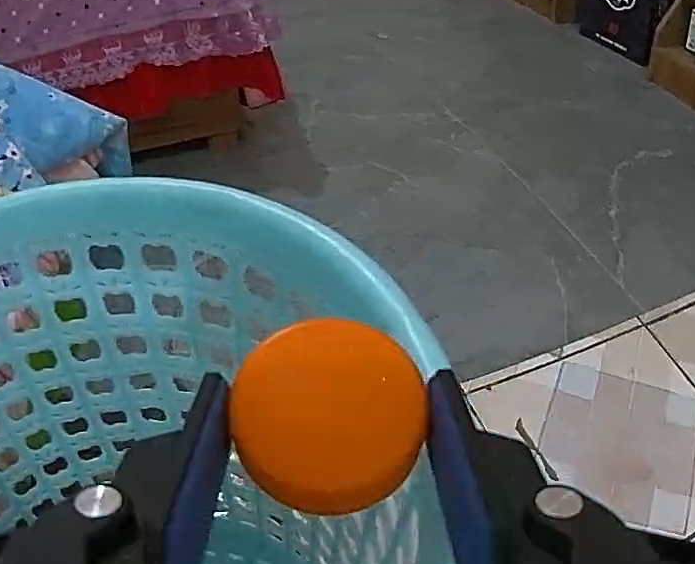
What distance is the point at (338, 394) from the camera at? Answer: 4.6 inches
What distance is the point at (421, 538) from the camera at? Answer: 5.7 inches
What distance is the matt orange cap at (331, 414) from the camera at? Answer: 4.5 inches
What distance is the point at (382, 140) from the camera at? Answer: 48.1 inches
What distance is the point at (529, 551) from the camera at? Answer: 2.9 inches
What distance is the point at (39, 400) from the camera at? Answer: 10.4 inches
